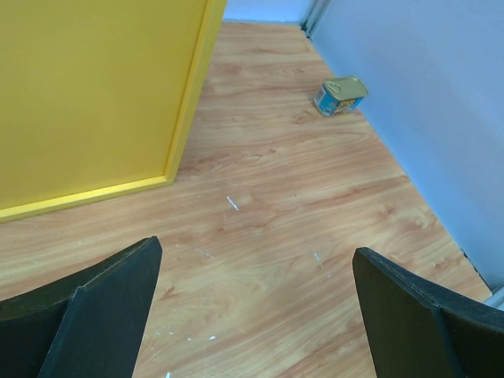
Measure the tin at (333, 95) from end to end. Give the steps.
True size ~ 11.2 cm
Edges: (313, 100), (366, 88)
Size in pixels = sqrt((366 - 313)**2 + (100 - 88)**2) = 54 px
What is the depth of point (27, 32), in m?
0.229
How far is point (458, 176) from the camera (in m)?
0.667
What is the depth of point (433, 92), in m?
0.666
